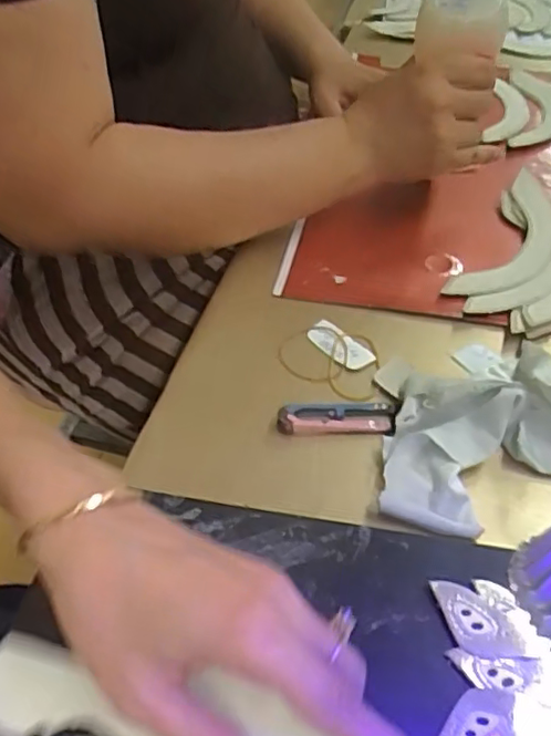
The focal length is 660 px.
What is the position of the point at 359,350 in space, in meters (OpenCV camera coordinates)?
(0.057, -0.012, 0.441)

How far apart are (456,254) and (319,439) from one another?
20.5 centimetres

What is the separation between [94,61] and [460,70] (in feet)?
0.830

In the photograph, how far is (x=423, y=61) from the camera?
477 mm

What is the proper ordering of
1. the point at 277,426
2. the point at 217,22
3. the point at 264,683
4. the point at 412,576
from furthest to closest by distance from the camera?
the point at 217,22 > the point at 277,426 > the point at 412,576 > the point at 264,683

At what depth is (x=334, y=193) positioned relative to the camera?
47.4cm

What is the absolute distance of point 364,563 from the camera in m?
0.320

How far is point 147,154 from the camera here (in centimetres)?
43.2

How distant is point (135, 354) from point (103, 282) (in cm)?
6.6

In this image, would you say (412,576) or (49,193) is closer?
(412,576)

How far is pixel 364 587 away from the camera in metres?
0.312

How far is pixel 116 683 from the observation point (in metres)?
0.237

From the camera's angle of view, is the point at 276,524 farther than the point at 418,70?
No

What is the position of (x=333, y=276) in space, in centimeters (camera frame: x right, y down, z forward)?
(4.4, -6.9, 49.3)

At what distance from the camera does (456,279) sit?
48.2 cm

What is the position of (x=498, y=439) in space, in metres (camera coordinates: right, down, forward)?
(0.129, 0.042, 0.374)

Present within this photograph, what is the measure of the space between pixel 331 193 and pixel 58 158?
18.5 cm

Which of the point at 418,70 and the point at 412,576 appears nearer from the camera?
the point at 412,576

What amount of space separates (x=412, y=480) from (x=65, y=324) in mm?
338

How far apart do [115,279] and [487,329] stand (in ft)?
1.006

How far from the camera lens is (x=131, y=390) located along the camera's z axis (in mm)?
580

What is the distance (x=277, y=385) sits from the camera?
431 mm

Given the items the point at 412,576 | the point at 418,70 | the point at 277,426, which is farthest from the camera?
the point at 418,70
